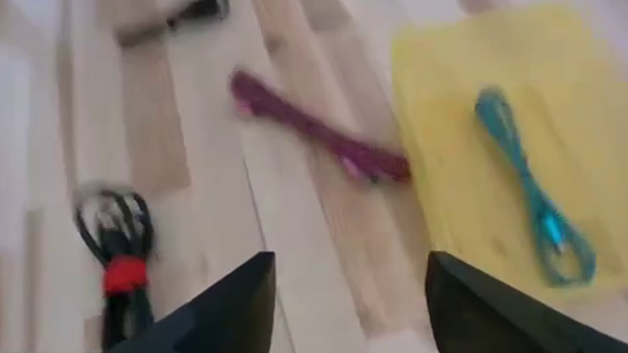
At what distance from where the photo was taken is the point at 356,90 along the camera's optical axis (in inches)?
14.04

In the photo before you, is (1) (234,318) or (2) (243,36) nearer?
(1) (234,318)

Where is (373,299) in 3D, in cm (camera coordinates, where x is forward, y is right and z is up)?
(27.3, 3.8, -7.8)

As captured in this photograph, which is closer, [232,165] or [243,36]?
[232,165]

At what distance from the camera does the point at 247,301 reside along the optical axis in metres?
0.076

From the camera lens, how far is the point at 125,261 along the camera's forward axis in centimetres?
27.7

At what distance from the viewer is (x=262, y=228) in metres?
0.305

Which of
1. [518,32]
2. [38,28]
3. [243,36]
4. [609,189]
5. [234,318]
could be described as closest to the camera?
[234,318]

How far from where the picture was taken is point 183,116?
0.363m

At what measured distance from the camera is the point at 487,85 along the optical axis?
0.345m

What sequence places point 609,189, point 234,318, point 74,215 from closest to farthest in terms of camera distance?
point 234,318 → point 609,189 → point 74,215

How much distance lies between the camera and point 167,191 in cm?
32.9

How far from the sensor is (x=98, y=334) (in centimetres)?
28.0

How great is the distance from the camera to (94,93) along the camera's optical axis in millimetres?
387

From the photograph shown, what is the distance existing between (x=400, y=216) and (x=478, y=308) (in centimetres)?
22.4

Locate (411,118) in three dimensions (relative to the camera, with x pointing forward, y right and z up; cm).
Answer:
(33.8, 7.5, 4.4)

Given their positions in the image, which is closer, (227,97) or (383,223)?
(383,223)

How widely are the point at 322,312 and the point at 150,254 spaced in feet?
0.421

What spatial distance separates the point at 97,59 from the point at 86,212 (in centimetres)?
16.1

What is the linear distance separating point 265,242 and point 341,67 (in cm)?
16.4

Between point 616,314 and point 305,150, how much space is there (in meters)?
0.227

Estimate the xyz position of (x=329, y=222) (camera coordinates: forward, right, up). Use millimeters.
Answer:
(302, 11, -32)

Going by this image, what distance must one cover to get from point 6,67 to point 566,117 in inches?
19.56
